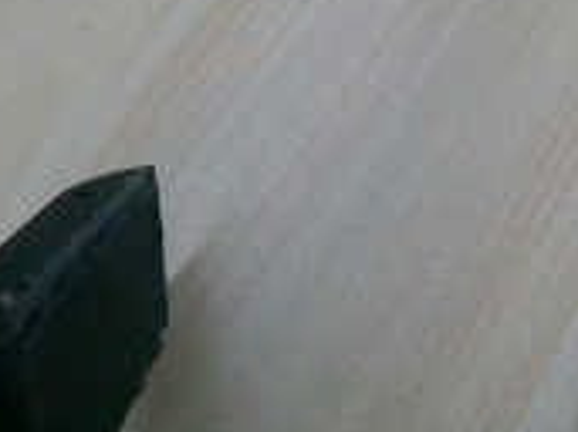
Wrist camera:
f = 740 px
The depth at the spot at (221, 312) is eleven centimetres.
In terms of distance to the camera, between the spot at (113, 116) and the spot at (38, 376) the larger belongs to the spot at (113, 116).
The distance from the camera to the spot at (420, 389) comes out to ten centimetres.
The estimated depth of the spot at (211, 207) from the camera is eleven centimetres.
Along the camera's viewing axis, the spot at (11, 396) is seven centimetres out.
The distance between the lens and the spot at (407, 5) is thirteen centimetres.
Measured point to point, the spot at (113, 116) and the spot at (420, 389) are six centimetres apart.
